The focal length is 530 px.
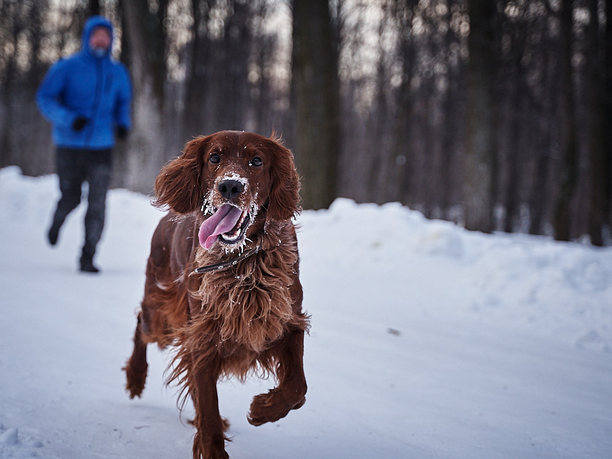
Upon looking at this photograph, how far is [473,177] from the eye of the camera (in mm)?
9692

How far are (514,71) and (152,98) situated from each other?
1228 cm

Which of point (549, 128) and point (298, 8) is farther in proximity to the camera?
point (549, 128)

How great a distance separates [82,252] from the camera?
5344mm

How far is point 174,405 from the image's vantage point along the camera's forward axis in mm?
2752

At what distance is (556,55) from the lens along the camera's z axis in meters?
15.6

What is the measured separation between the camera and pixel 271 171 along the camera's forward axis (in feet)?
7.85

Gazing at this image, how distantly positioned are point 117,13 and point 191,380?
20.4 m

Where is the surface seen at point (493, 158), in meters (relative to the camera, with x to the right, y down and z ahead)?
(3.28, -1.25, 9.56)

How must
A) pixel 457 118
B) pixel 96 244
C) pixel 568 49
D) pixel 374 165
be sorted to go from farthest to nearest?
pixel 374 165
pixel 457 118
pixel 568 49
pixel 96 244

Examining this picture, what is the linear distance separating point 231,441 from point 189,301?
0.62 metres

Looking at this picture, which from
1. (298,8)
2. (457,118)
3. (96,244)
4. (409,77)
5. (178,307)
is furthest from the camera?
(457,118)

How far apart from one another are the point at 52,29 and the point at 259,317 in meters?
27.6

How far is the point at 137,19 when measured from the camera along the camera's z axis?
10338 millimetres

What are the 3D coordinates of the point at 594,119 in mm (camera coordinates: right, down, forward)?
(6618, -2514, 12617)

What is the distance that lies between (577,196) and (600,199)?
1273 centimetres

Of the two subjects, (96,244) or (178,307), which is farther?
(96,244)

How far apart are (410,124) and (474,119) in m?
11.6

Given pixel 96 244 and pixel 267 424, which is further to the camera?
pixel 96 244

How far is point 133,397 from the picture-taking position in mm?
2711

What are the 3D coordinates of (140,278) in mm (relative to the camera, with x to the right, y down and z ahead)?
(-1716, 514, 5467)

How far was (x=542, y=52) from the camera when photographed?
652 inches

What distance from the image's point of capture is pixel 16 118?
110 feet
